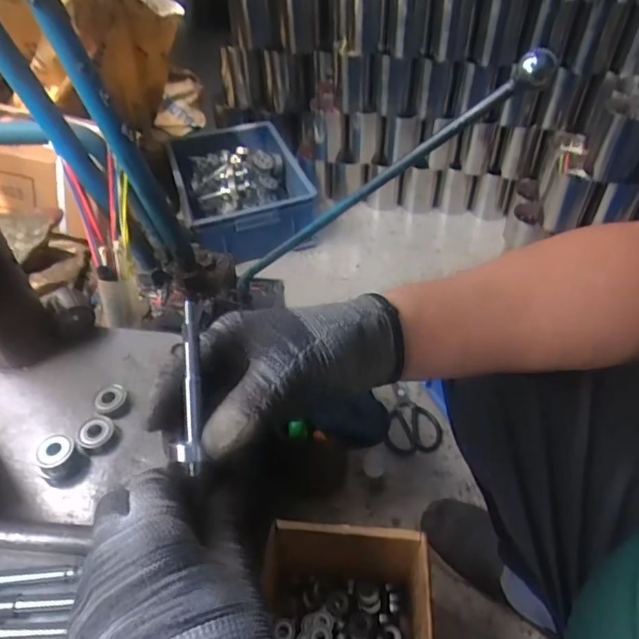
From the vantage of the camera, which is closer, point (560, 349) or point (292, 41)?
point (560, 349)

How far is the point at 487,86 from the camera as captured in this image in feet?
3.859

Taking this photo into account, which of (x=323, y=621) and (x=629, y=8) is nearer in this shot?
(x=323, y=621)

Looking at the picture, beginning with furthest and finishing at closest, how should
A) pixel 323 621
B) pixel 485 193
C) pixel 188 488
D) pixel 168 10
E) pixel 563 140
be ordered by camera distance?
pixel 485 193
pixel 563 140
pixel 168 10
pixel 323 621
pixel 188 488

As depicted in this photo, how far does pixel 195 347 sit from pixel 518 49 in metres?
1.103

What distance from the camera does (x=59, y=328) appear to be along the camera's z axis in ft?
1.692

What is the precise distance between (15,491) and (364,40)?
1134mm

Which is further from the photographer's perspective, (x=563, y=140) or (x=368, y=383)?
(x=563, y=140)

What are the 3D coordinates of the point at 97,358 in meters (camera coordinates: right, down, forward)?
(-0.216, 0.038, 0.522)

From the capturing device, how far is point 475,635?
73.1 centimetres

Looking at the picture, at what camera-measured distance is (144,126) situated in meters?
1.314

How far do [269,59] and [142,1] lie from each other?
0.466m

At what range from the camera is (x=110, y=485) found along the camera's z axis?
0.431m

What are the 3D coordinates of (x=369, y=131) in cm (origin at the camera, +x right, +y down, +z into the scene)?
(12.2, -46.2, 132.1)

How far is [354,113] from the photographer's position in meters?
1.309

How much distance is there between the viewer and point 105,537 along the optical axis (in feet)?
0.862

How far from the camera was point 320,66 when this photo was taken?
1413mm

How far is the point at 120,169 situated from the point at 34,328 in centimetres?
19.2

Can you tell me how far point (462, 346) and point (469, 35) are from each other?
0.982 metres

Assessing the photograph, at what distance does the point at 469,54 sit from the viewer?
1130 millimetres

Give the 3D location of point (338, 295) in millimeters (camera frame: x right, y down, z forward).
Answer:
(42, -55, 1204)

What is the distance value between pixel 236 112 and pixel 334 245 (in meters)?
0.527

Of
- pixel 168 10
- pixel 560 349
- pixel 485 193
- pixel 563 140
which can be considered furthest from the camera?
pixel 485 193
